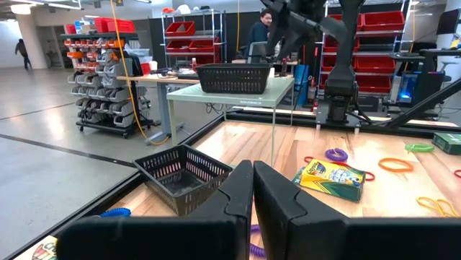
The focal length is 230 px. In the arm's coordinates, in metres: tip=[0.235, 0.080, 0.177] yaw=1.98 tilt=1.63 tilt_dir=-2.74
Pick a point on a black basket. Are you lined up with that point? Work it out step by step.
Black basket: pixel (226, 78)
Where the gripper would land if lowered vertically: below the picture
Error right in the picture ~ -0.021 m
Error up in the picture ~ 0.371 m
Picture right, in the arm's axes = (cos(yaw), sin(yaw)) = (cos(1.98), sin(1.98)) = (-0.398, 0.917)
Picture up, in the arm's axes = (-sin(yaw), cos(yaw)) = (-0.917, -0.398)
Move = error right * picture right + error up * picture up = -0.021 * (-0.398, 0.917) + 0.371 * (-0.917, -0.398) = (-0.332, -0.167) m
New position = tip + move = (0.235, 0.080) + (-0.332, -0.167) = (-0.097, -0.087) m
Length of the move = sqrt((-0.332)**2 + (-0.167)**2) = 0.372 m
Lined up (within 0.02 m)? 0.372 >= 0.02, so no
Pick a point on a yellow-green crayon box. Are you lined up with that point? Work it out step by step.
Yellow-green crayon box: pixel (333, 179)
Where the gripper would land if lowered vertically: below the picture
Error right in the picture ~ 0.161 m
Error up in the picture ~ 0.266 m
Picture right, in the arm's axes = (cos(yaw), sin(yaw)) = (cos(1.98), sin(1.98)) = (-0.398, 0.917)
Picture up, in the arm's axes = (-sin(yaw), cos(yaw)) = (-0.917, -0.398)
Move = error right * picture right + error up * picture up = 0.161 * (-0.398, 0.917) + 0.266 * (-0.917, -0.398) = (-0.308, 0.042) m
New position = tip + move = (0.235, 0.080) + (-0.308, 0.042) = (-0.073, 0.122) m
Length of the move = sqrt((-0.308)**2 + 0.042**2) = 0.311 m
Lined up (within 0.02 m)? 0.311 >= 0.02, so no
